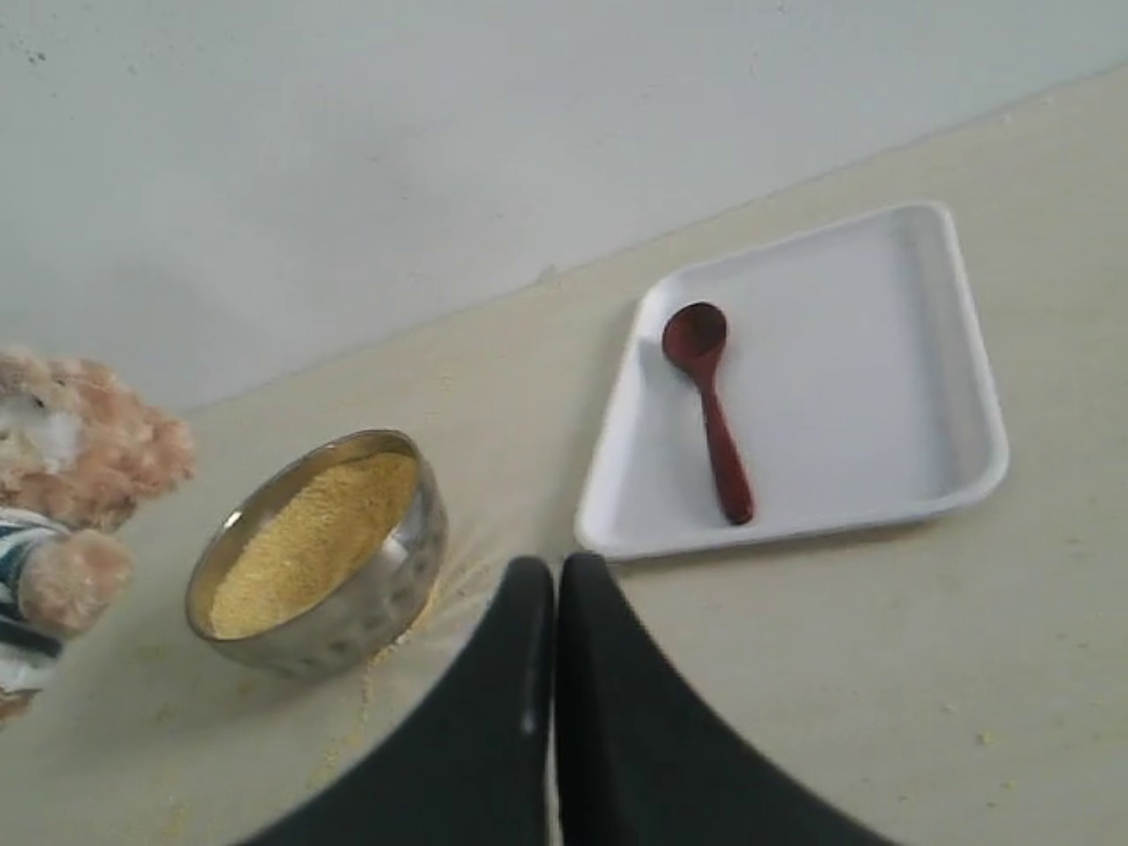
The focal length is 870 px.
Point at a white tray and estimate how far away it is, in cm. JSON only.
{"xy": [855, 383], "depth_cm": 43.4}
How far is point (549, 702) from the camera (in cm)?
9.0
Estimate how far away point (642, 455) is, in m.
0.467
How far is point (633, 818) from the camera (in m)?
0.062
